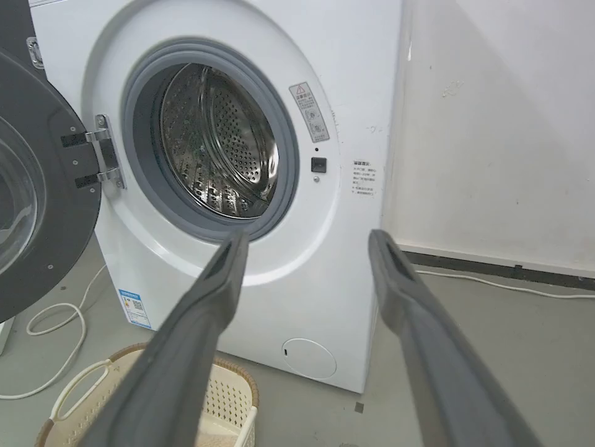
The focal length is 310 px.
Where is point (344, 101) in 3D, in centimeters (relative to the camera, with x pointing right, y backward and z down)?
(5.7, -36.9, -14.9)

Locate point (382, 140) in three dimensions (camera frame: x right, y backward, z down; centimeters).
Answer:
(10.4, -37.3, -10.2)

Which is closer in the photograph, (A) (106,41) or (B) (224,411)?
(A) (106,41)

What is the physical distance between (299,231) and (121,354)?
1.303 feet

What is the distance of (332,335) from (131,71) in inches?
22.00

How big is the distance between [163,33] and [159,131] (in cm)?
20.2

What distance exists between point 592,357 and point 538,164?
18.69 inches

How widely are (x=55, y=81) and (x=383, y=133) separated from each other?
1.868 feet

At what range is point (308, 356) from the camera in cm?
59.7

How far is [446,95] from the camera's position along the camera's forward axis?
77.9cm

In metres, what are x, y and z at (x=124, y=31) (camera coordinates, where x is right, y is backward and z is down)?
(-0.265, -0.454, -0.293)

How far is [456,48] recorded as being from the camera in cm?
72.6

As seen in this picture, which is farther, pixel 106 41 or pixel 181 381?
pixel 106 41

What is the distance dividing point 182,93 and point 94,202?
267mm

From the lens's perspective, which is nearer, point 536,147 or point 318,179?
point 318,179

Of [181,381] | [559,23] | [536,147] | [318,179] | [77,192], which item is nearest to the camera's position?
[181,381]

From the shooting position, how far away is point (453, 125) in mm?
802

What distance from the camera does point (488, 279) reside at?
92.3cm

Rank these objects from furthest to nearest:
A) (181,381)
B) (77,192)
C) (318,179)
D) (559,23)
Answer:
(559,23) > (77,192) > (318,179) > (181,381)

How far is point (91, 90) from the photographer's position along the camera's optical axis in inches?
20.50

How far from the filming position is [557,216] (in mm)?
808

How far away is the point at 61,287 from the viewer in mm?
983

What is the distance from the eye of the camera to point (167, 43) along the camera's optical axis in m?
0.444
